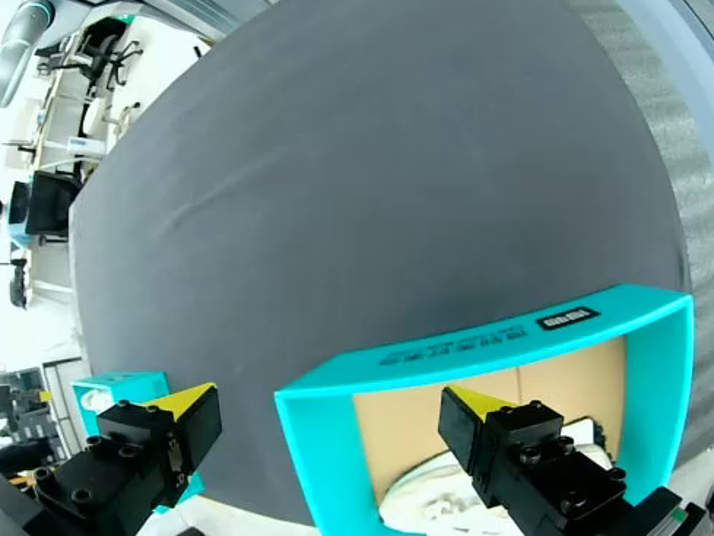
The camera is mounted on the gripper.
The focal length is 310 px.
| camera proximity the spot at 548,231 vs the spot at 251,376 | the spot at 548,231 |
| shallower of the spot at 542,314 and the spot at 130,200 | the spot at 542,314 |
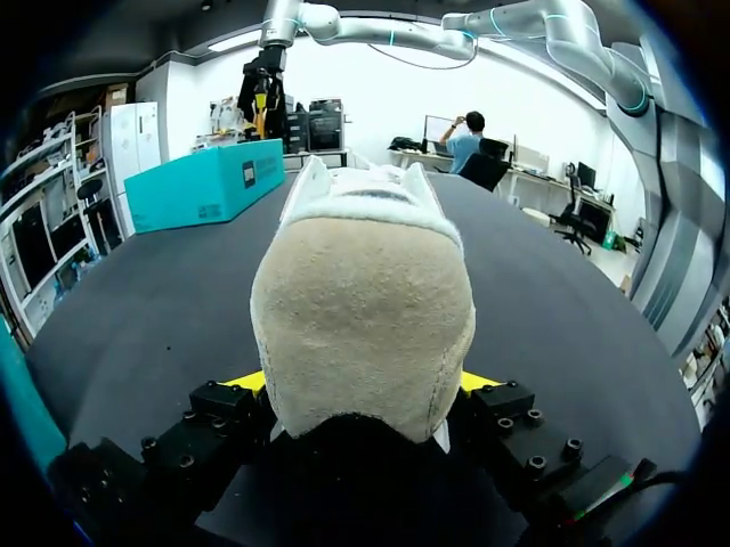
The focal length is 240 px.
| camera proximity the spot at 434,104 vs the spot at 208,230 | the spot at 208,230 |
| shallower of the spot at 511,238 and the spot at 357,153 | the spot at 511,238 |
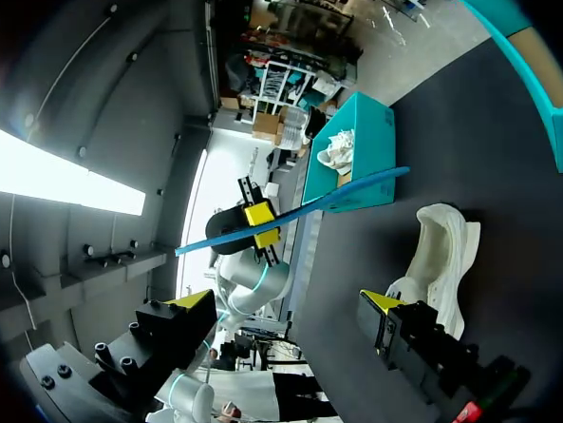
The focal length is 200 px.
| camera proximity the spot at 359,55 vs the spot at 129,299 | the spot at 359,55 |
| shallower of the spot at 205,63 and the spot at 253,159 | the spot at 205,63 |
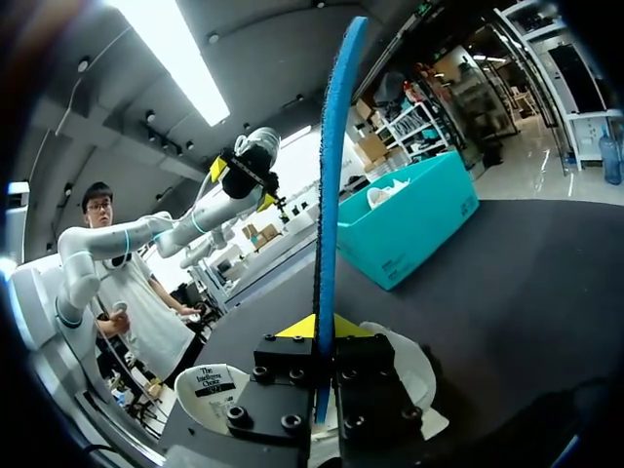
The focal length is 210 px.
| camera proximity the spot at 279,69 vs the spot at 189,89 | the spot at 189,89 |
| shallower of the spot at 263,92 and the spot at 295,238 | the spot at 295,238 |
